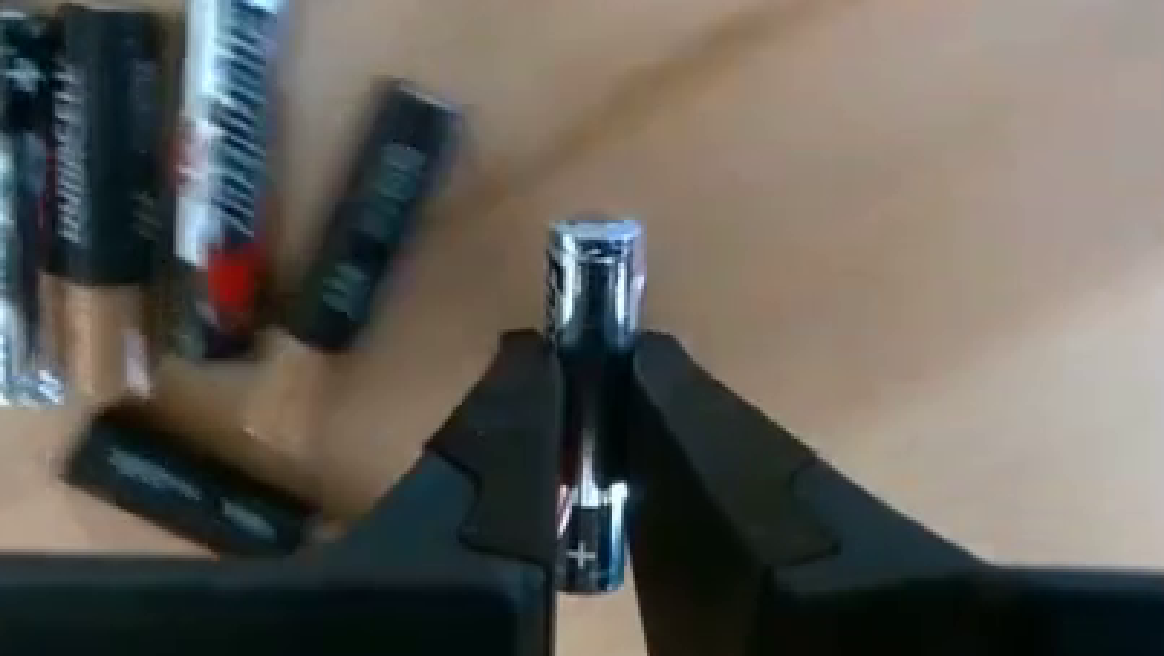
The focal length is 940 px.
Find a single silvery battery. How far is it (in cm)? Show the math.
Location: (593, 339)
Edges: (584, 594), (597, 221)
Size in pixels = √((597 − 584)² + (594 − 221)²) = 373 px
Real size ≈ 4.0 cm
Distance = focal length × real size / size in pixels = 940 × 4.0 / 373 = 10.1 cm
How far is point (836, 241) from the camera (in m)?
0.12
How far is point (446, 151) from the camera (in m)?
0.10
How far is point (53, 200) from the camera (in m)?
0.11
